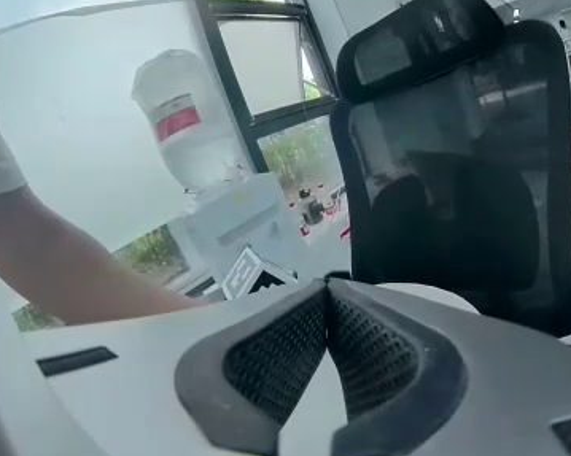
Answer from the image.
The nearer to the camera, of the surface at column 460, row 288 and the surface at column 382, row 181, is the surface at column 460, row 288.
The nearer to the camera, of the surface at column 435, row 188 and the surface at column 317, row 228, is the surface at column 435, row 188.
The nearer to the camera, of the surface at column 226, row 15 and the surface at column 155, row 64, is the surface at column 155, row 64.
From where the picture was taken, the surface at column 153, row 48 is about 1.027 metres away.
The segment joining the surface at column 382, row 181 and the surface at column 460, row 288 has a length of 0.267 metres.
